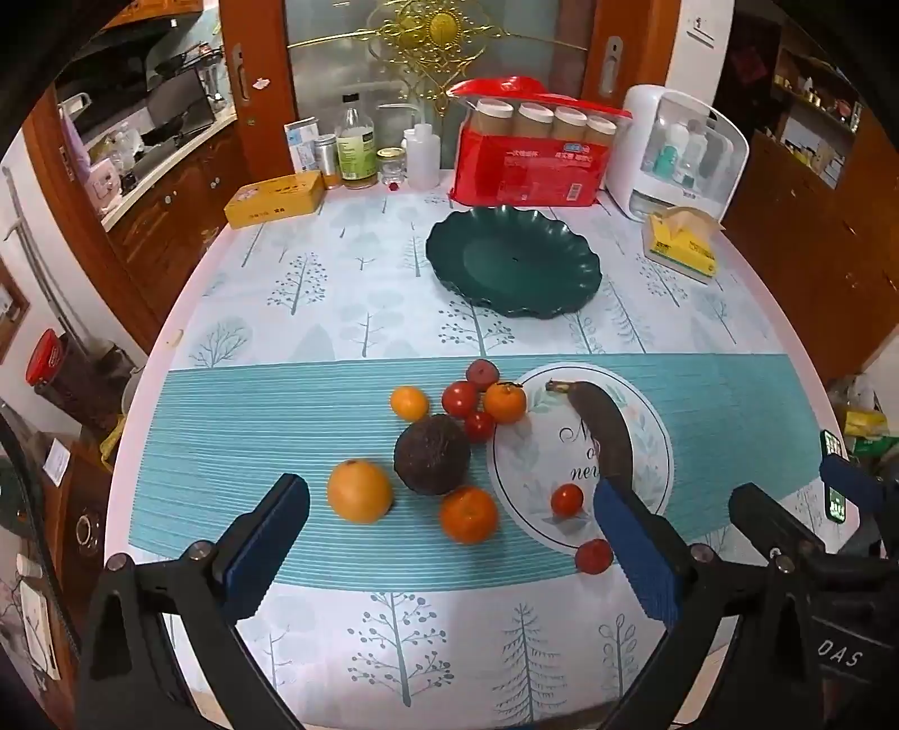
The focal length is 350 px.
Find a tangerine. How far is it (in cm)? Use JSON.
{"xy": [470, 513], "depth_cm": 24.2}
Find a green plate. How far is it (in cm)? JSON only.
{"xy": [513, 261], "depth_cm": 44.7}
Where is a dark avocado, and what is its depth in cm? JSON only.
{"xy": [432, 455], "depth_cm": 24.9}
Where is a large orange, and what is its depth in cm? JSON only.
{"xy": [359, 491], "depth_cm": 23.9}
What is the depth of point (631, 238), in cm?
52.3
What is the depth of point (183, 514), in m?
0.252
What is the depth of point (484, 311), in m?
0.400
